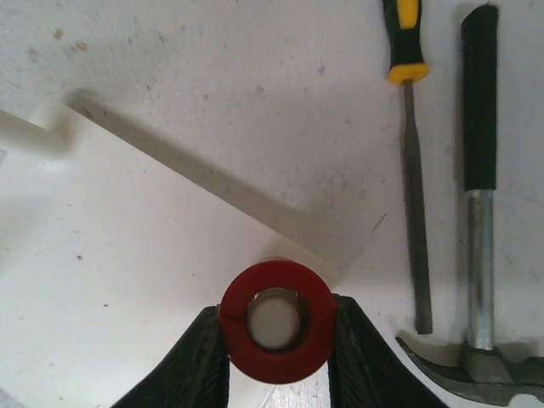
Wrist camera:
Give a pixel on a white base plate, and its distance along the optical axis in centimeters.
(128, 256), 15 centimetres
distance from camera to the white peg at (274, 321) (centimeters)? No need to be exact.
8 centimetres
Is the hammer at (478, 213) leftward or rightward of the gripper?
Right
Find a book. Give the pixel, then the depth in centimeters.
I don't see a book.
